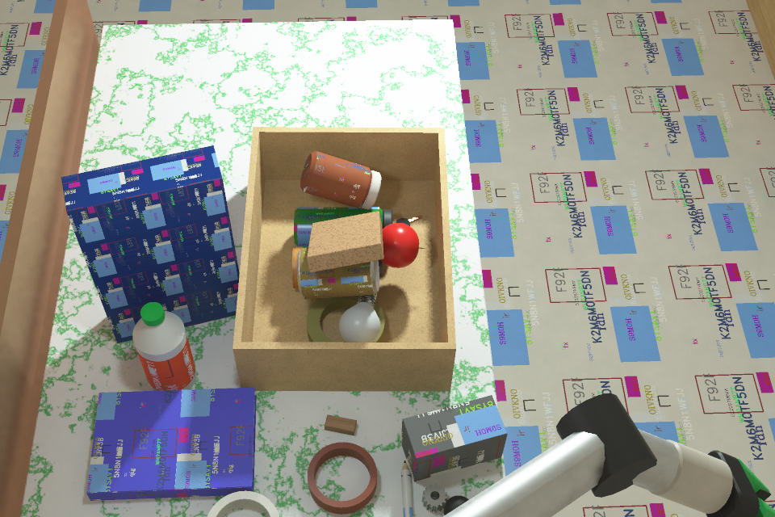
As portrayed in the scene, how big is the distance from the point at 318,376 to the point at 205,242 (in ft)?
0.81

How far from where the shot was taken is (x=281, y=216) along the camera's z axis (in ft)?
5.46

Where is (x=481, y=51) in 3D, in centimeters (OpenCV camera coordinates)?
(28.3, -62.3, 311.0)

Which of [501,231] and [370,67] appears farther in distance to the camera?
[501,231]

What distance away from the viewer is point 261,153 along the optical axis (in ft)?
5.42

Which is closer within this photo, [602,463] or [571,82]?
[602,463]

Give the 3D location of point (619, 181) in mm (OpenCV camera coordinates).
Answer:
(634, -211, 2825)

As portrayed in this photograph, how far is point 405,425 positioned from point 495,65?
6.235 ft

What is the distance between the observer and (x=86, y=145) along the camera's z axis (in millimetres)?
1747

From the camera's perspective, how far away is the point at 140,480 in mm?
1377

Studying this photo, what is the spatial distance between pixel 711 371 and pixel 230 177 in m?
1.36

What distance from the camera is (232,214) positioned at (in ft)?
5.47

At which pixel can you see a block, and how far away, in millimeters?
(341,425), 1441 millimeters

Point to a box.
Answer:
[157,237]

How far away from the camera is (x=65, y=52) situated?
173.2 cm

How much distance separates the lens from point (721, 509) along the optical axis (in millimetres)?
1045

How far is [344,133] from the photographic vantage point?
5.302 feet

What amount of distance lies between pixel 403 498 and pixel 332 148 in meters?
0.57

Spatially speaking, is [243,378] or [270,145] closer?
[243,378]
